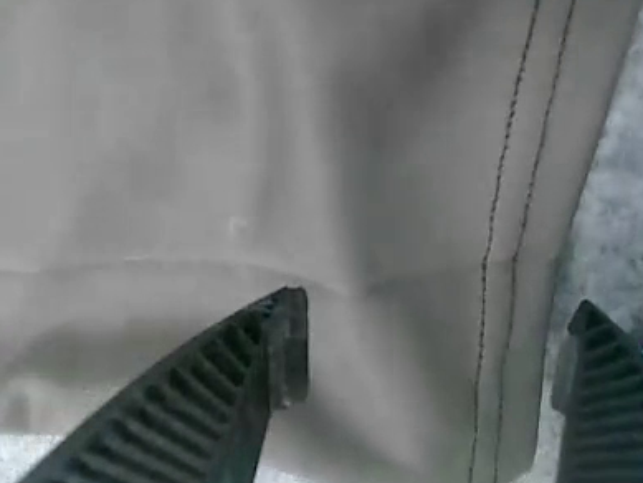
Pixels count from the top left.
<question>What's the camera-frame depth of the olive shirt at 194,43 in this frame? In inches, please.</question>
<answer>roughly 6.1 in</answer>
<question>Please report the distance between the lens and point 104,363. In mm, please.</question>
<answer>roughly 186 mm</answer>
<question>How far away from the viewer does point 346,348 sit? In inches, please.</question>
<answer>roughly 7.3 in</answer>
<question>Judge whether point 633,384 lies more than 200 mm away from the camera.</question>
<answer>nope</answer>
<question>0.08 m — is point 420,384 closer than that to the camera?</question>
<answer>nope</answer>
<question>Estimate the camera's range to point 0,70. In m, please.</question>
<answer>roughly 0.161 m</answer>
